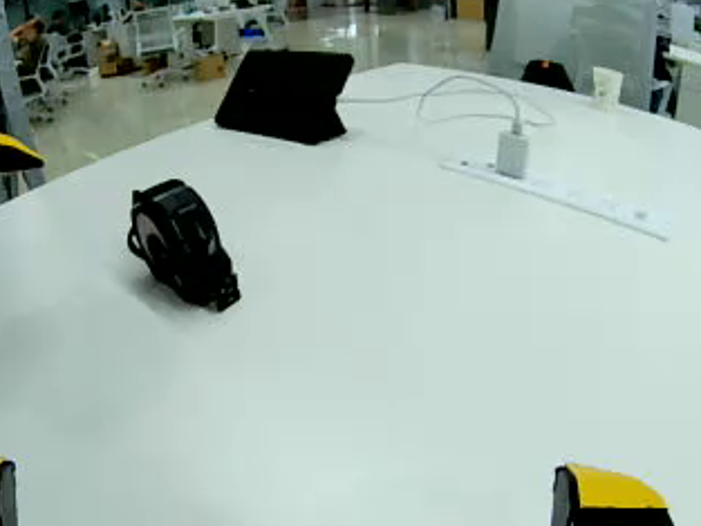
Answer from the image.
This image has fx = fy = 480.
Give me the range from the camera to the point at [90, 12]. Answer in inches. 174.9 inches
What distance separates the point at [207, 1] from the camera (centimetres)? 471.3 centimetres
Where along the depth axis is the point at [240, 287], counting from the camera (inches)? 14.8 inches
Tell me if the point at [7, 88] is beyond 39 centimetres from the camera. yep
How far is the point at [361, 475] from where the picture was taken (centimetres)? 23.8 centimetres
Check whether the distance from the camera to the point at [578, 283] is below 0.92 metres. yep
